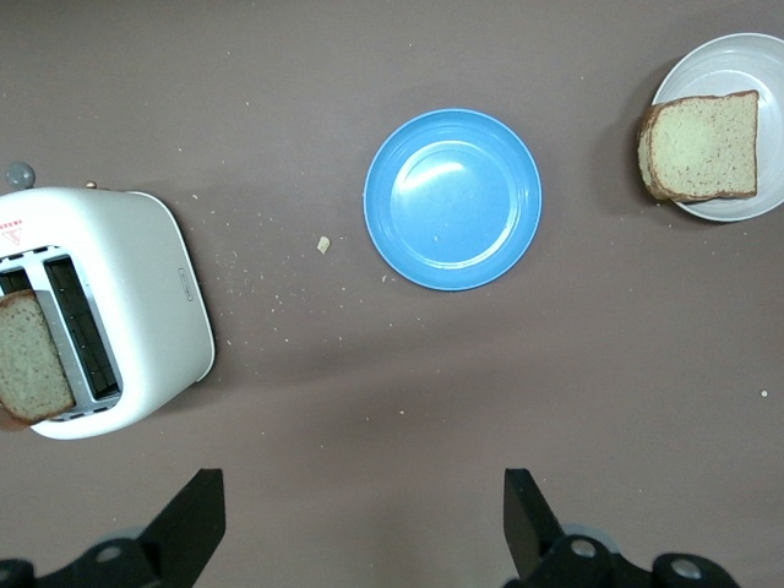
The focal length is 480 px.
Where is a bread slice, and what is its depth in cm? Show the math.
Location: (698, 140)
Endpoints: (698, 96), (698, 200)
Apparent size = 200 - 96 = 104 px
Actual size ≈ 11.0 cm
Depth = focal length * actual size / apparent size = 480 * 11.0 / 104 = 50.8 cm
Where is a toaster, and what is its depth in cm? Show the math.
Location: (102, 254)
Endpoints: (76, 187), (133, 423)
Apparent size = sqrt((133 - 76)^2 + (423 - 187)^2) = 243 px
Actual size ≈ 21.3 cm
Depth = focal length * actual size / apparent size = 480 * 21.3 / 243 = 42.1 cm
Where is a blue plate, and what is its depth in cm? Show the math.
Location: (453, 186)
Endpoints: (452, 109), (452, 289)
Apparent size = 289 - 109 = 180 px
Actual size ≈ 19.9 cm
Depth = focal length * actual size / apparent size = 480 * 19.9 / 180 = 53.1 cm
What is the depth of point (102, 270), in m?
0.400
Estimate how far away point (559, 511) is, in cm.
61.0
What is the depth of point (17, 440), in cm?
59.1
